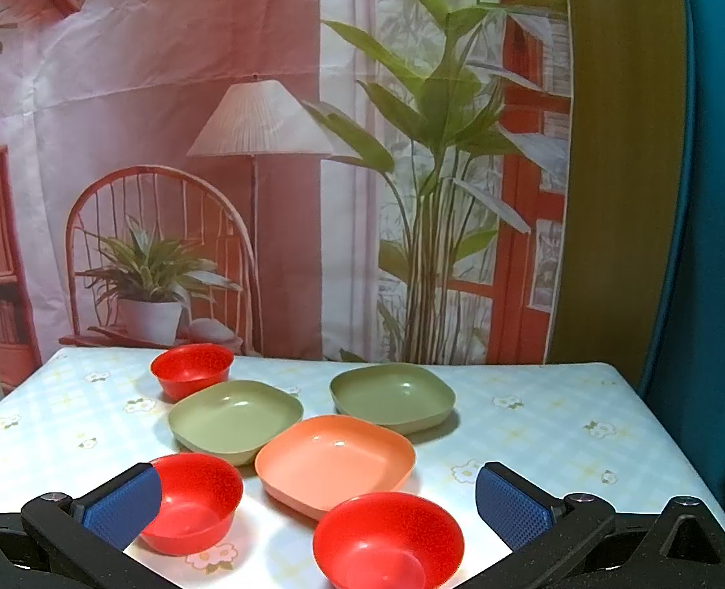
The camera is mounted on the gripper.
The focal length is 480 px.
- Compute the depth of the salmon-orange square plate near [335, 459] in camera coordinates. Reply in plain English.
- Looks like 512 mm.
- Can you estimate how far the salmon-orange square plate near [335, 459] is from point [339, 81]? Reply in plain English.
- 553 mm
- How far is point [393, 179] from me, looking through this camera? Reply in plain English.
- Point [393, 179] sits about 759 mm away.
